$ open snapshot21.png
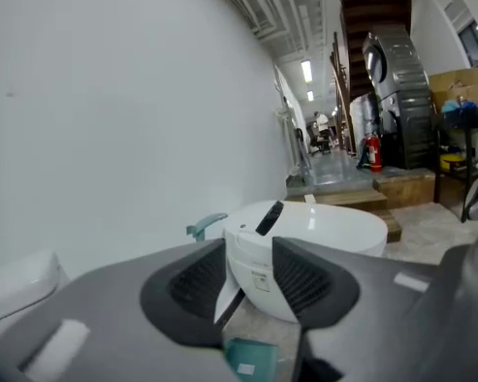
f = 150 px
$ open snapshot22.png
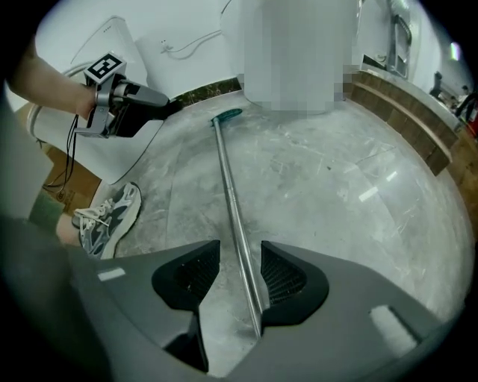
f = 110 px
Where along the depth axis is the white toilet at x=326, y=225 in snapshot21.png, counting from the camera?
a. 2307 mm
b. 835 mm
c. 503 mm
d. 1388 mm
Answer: c.
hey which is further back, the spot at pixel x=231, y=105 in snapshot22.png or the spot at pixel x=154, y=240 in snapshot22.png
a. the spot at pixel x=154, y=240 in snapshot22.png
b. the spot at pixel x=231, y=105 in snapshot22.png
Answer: b.
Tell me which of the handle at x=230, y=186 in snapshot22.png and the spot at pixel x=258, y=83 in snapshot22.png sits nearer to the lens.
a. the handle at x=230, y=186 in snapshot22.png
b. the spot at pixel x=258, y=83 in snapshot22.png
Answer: a.
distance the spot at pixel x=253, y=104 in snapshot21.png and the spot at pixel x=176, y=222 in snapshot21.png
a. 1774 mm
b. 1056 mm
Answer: b.
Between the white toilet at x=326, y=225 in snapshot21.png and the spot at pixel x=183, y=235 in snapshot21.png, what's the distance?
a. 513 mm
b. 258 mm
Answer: a.
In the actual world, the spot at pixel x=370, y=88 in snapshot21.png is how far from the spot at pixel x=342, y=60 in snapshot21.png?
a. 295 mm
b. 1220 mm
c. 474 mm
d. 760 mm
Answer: d.
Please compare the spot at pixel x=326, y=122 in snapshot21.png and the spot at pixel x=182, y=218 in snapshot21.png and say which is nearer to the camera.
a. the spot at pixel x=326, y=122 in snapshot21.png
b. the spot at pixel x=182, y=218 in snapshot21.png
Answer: b.
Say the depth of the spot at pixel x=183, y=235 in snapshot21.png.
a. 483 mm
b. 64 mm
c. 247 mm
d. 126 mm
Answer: a.
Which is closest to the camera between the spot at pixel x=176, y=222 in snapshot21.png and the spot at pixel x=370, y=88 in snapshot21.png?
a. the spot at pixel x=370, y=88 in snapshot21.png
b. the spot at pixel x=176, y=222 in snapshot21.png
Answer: b.
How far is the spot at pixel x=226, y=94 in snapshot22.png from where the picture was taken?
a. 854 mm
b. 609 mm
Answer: b.
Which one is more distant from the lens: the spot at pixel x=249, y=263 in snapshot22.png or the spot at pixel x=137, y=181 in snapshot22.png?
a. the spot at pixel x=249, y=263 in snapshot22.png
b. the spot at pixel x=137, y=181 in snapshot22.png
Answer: b.
